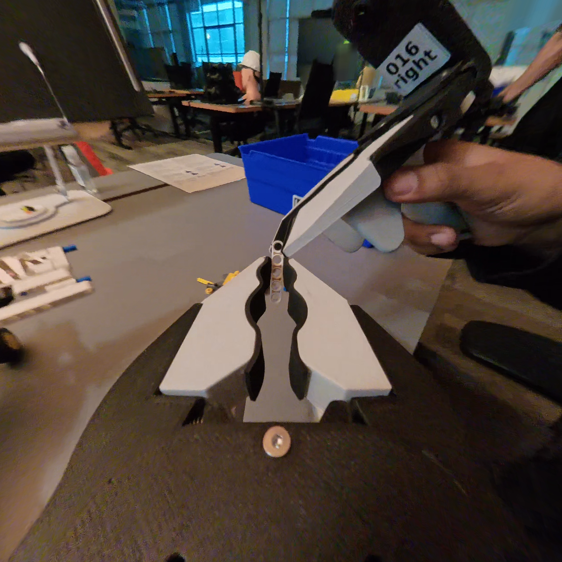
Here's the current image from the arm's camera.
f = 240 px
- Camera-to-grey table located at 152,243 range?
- Close to 14.3 inches.
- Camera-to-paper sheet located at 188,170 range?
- About 25.2 inches.
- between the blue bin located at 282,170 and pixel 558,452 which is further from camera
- The blue bin located at 282,170, I'd say.
